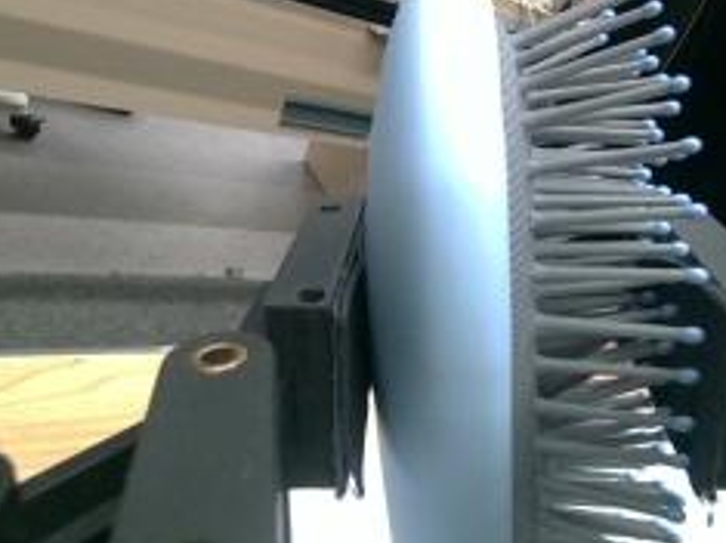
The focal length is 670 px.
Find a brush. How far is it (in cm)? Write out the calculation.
Pixel: (526, 254)
Edges: (369, 273), (705, 273)
Span in the image = 705 - 369 = 336 px
True span ≈ 4.2 cm
Distance from the camera = focal length × true span / span in the image = 670 × 4.2 / 336 = 8.4 cm
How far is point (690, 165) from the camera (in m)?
1.425
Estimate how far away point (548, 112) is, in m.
0.099
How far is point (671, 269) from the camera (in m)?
0.090
